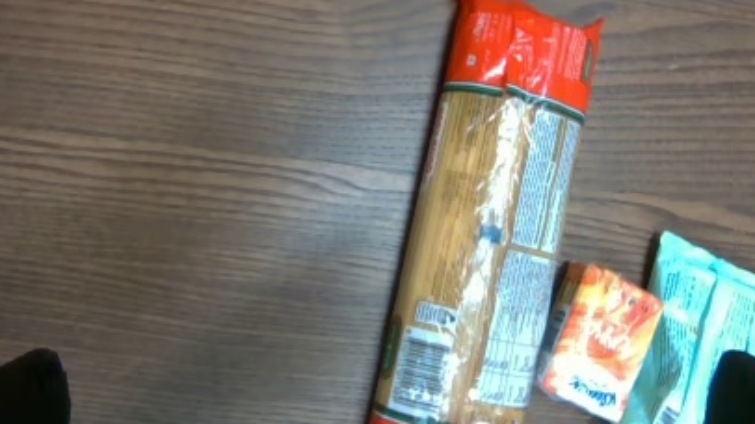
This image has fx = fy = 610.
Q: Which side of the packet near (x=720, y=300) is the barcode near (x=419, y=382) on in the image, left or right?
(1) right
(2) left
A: (2)
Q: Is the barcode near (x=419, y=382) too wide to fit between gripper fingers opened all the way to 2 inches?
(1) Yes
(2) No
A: (2)
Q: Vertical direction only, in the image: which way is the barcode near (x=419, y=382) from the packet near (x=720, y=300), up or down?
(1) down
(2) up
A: (1)
